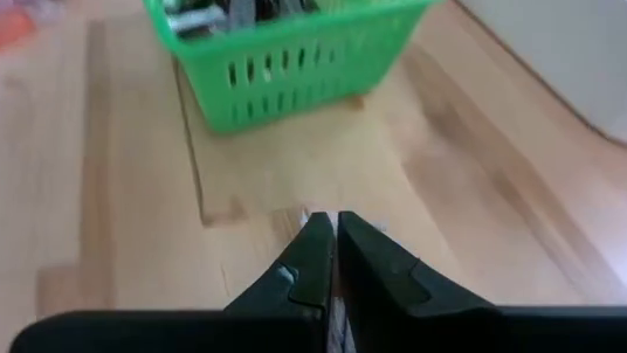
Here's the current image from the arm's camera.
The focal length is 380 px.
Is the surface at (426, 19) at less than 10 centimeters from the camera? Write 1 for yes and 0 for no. 0
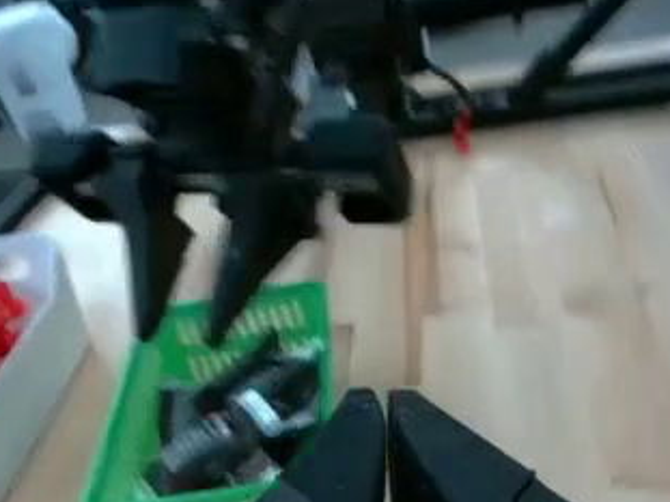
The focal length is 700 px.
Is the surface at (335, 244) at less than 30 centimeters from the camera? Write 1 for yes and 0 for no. 0
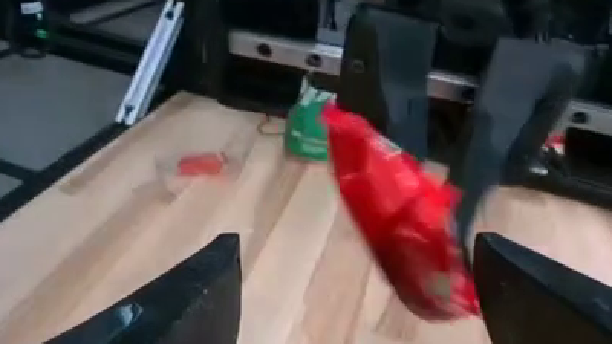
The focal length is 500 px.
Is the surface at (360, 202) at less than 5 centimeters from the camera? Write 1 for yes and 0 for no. 0
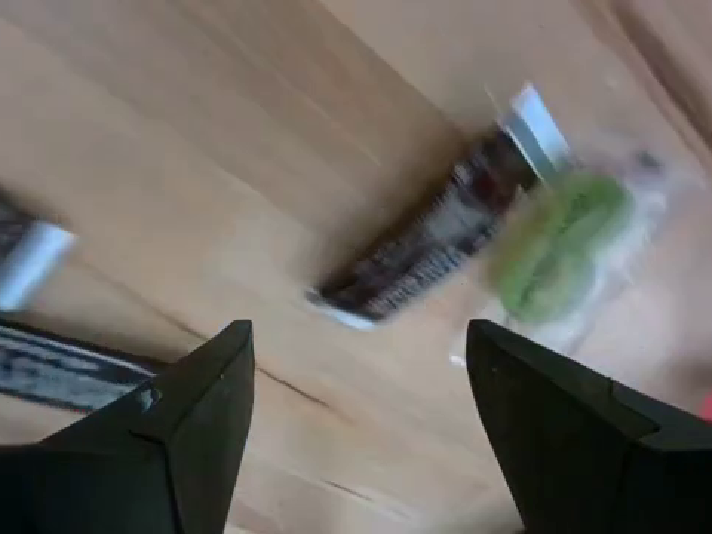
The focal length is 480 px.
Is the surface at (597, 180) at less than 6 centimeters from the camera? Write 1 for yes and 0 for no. 0
